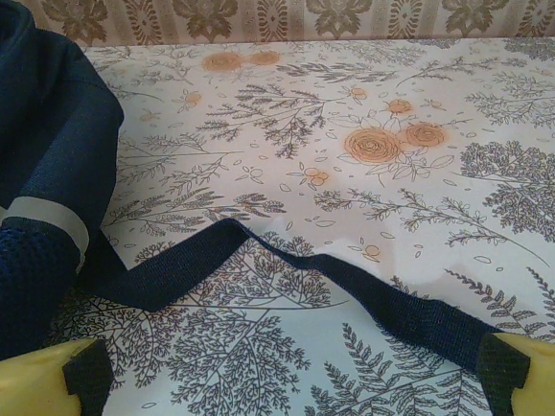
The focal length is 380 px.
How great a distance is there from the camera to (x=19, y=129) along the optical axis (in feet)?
0.580

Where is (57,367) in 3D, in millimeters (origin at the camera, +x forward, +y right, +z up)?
(76, -45, -32)

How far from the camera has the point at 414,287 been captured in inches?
7.43

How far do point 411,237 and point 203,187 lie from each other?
13.3 centimetres

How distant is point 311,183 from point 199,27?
0.899 ft

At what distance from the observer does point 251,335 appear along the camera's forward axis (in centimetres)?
17.7

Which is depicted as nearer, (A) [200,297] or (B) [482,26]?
(A) [200,297]

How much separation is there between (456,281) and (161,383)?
0.151 metres

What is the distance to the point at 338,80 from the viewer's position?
0.328m

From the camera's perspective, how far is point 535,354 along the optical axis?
0.074 metres

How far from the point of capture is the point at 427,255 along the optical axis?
0.660ft

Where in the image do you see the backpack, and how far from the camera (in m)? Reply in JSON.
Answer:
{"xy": [38, 174], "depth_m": 0.163}

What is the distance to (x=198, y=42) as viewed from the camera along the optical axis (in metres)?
0.428

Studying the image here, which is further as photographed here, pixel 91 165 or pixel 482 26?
pixel 482 26

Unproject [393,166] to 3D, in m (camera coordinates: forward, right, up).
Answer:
(0.251, 0.078, 0.028)

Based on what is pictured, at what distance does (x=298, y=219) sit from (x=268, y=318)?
6.5cm

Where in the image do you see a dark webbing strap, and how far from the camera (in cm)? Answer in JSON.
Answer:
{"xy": [401, 310], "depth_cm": 17.6}

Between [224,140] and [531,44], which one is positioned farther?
[531,44]

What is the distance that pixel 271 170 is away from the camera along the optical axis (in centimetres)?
25.4
